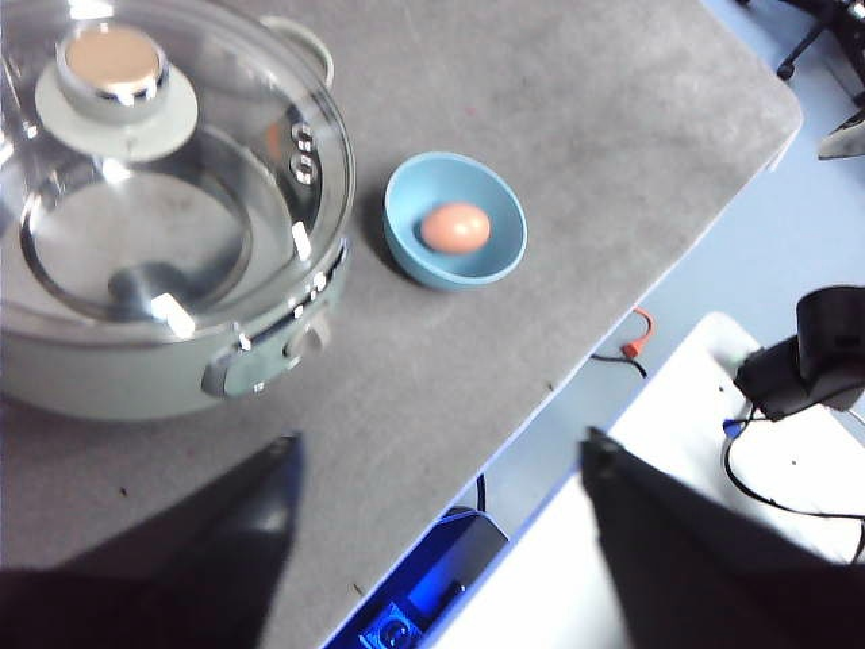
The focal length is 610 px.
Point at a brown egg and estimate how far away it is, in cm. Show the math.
Location: (454, 229)
Opposite edges: (422, 228), (489, 228)
Size in the image = 489 - 422 = 67 px
Physical size ≈ 5.4 cm
Depth = focal length × physical size / size in the image = 610 × 5.4 / 67 = 49.2 cm
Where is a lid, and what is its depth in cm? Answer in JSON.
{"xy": [214, 189], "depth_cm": 44.2}
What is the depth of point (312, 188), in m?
0.389
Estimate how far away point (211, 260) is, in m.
0.431
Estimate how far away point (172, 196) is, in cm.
43.0
